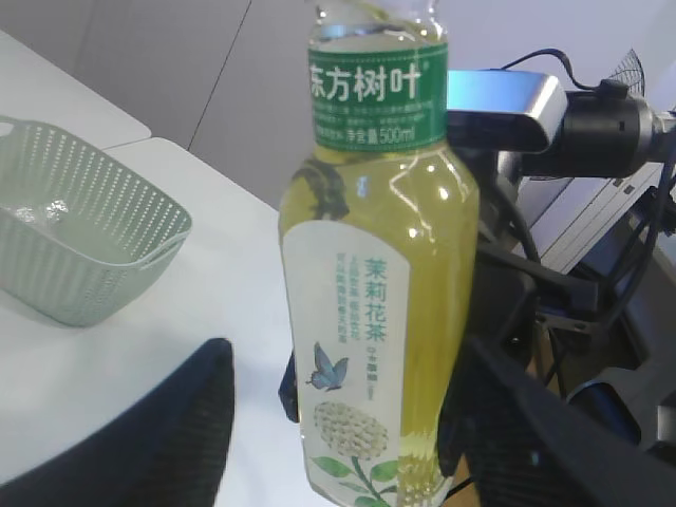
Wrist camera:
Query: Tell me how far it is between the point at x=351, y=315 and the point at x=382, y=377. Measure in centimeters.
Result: approx 3 centimeters
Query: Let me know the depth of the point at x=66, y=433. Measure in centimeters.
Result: That's 39 centimeters.
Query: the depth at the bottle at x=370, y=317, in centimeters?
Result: Maybe 18 centimeters.
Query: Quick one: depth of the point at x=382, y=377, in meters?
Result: Maybe 0.19 meters.
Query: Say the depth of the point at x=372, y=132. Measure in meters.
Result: That's 0.16 meters.
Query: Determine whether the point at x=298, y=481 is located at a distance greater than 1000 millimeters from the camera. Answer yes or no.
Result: No.
